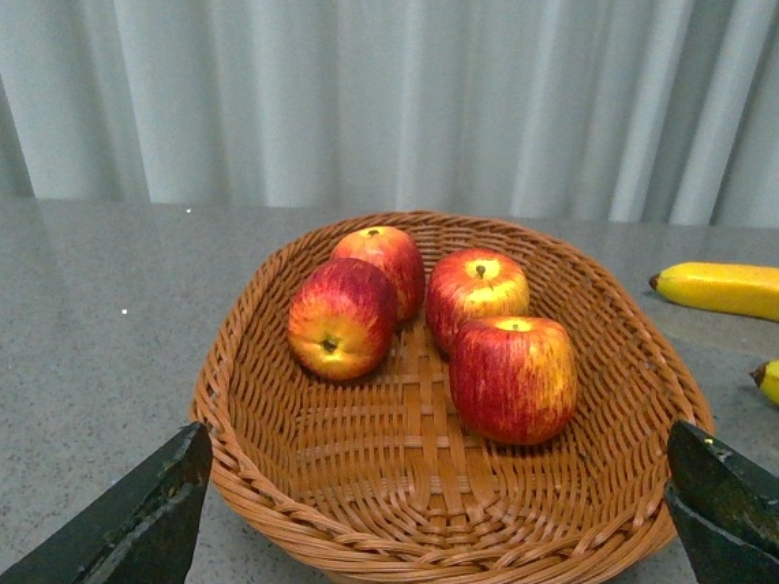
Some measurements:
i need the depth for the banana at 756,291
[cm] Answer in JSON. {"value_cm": 43.8}
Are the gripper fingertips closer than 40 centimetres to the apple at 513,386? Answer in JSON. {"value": true}
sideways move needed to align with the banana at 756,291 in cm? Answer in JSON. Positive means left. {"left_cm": -29.6}
